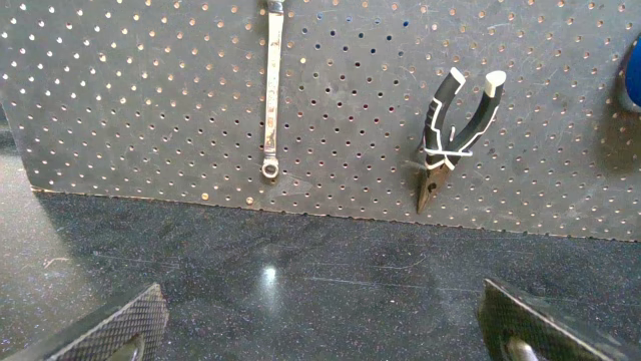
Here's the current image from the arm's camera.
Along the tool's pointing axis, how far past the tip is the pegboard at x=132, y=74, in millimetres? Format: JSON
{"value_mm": 254}

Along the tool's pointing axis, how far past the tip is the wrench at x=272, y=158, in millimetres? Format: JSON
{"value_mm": 252}

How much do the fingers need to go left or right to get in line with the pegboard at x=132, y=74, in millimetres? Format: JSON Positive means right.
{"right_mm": -198}

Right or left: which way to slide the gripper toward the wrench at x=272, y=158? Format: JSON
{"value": "left"}

